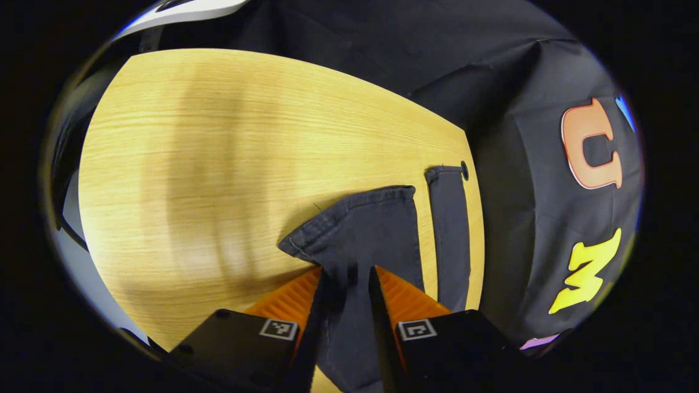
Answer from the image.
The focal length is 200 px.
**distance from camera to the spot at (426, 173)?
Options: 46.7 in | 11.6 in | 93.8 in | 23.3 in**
11.6 in

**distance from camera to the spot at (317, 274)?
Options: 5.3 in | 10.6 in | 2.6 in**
5.3 in

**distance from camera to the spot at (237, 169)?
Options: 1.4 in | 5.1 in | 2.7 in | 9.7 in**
5.1 in

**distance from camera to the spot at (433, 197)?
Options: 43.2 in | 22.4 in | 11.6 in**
11.6 in

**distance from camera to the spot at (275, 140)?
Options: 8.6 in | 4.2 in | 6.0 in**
6.0 in

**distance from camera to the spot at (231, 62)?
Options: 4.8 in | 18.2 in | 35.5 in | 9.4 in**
4.8 in

